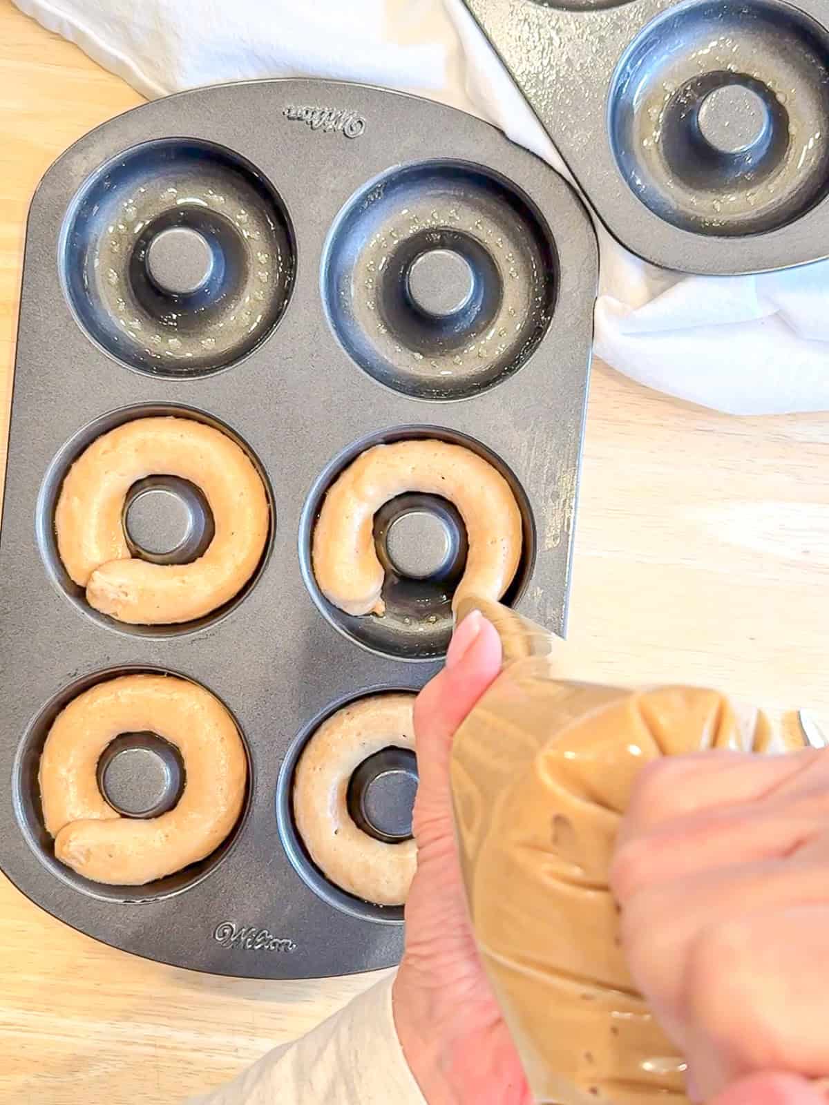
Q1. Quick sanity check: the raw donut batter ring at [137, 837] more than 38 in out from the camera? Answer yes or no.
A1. no

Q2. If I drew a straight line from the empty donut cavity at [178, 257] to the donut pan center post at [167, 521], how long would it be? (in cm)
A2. 9.1 cm

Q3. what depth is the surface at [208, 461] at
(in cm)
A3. 45.7 cm

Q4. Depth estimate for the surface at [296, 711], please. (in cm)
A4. 45.5 cm

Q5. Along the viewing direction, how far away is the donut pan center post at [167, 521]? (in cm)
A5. 46.1 cm

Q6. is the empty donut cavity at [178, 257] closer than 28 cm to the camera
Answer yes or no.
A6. no

